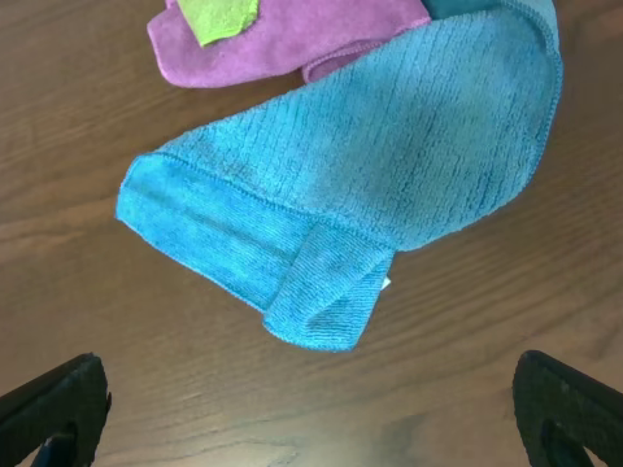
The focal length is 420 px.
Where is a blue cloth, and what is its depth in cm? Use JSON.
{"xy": [317, 183], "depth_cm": 26.6}
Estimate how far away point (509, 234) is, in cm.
25.3
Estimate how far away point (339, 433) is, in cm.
24.8
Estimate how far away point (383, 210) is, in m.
0.245
